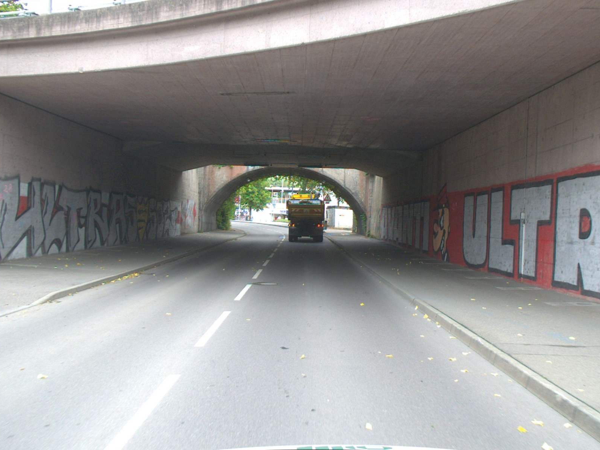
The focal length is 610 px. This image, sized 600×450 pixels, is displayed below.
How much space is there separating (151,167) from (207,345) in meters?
26.7

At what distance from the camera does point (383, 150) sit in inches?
1133

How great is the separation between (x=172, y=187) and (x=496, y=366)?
3371 centimetres

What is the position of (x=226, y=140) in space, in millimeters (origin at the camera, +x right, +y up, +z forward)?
(-3192, 3517, 26466)

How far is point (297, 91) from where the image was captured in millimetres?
15354

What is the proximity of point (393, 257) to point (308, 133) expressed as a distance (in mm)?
6692

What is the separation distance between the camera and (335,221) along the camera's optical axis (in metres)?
78.5

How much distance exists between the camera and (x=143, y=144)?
2802cm

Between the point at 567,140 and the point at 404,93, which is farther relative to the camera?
the point at 404,93

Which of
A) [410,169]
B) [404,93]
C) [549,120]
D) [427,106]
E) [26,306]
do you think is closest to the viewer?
[26,306]

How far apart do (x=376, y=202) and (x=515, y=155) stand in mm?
31749

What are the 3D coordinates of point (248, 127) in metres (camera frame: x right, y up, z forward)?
(-1.86, 3.38, 22.06)

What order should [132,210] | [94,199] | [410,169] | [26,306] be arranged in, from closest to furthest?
1. [26,306]
2. [94,199]
3. [132,210]
4. [410,169]

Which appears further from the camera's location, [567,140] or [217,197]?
[217,197]

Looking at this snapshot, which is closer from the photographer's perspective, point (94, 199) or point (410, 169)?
point (94, 199)

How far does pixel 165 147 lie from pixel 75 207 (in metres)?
7.86

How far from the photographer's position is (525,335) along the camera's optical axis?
788 cm

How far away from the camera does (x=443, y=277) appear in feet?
55.1

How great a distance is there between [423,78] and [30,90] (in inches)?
401

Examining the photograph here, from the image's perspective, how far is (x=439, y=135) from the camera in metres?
23.1

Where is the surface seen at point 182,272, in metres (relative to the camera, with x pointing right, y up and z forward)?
(-3.55, -1.37, 18.44)

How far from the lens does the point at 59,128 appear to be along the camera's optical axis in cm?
2056

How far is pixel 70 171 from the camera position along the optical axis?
71.1 ft
